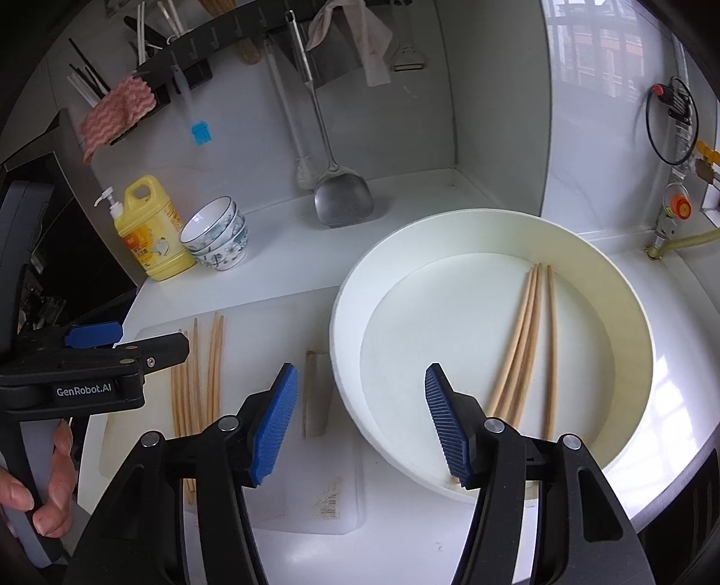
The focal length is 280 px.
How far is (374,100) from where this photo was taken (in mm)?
376

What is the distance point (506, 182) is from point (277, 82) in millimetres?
391

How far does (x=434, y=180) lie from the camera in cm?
48.9

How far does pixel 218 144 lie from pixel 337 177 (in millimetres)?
245

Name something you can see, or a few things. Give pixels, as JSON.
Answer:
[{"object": "white basin", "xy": [630, 324]}]

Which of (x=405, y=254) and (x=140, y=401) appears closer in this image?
(x=140, y=401)

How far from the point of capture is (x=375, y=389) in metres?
0.236

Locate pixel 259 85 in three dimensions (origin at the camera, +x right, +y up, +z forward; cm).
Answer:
(-17.1, 37.4, 33.0)

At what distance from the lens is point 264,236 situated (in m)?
0.506

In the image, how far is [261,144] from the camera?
1.364 ft

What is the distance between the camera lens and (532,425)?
0.178m

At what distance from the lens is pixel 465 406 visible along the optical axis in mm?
84

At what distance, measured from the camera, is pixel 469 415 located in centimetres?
8.0

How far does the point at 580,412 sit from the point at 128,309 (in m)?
0.805

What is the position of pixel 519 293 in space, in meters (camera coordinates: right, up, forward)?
(0.173, 0.015, 0.267)

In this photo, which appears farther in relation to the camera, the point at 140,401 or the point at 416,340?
the point at 416,340

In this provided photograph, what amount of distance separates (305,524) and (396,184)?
53.7cm

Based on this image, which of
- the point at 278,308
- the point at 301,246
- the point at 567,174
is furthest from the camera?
the point at 301,246
